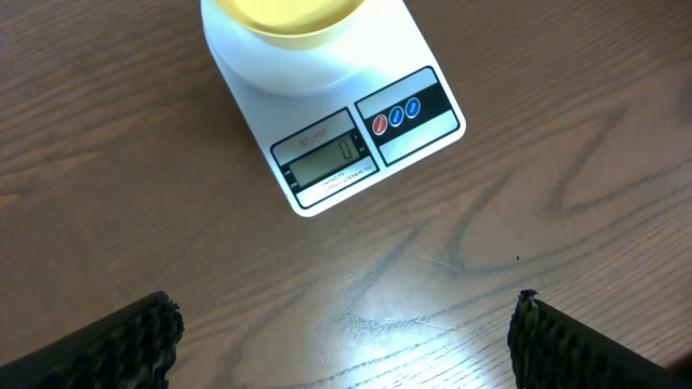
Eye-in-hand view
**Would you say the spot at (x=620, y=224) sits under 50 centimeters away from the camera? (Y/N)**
Y

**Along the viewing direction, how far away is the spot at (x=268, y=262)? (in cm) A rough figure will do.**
~28 centimeters

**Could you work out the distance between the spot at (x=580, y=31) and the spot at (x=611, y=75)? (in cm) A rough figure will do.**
~5 centimeters

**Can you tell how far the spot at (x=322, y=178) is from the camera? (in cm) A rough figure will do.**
~27 centimeters

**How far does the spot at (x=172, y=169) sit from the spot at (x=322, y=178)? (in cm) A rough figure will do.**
~13 centimeters

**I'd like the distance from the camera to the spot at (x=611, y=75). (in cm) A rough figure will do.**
~29 centimeters

